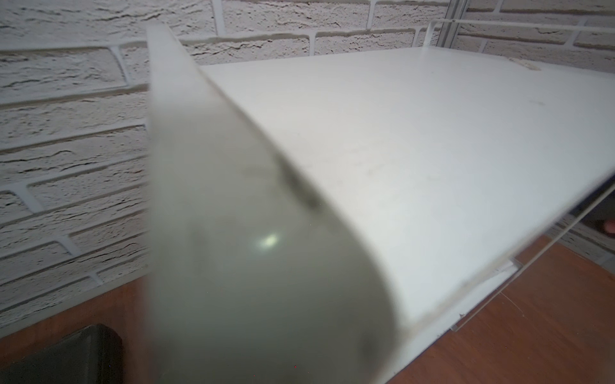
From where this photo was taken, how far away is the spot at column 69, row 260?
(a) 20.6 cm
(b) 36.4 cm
(b) 36.4 cm
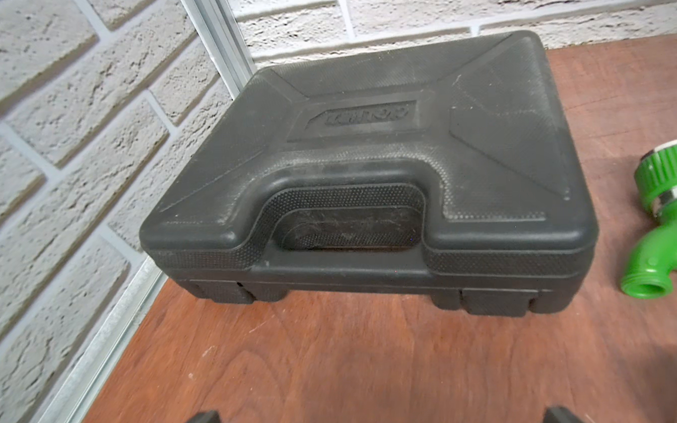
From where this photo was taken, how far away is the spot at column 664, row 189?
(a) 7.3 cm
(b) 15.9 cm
(b) 15.9 cm
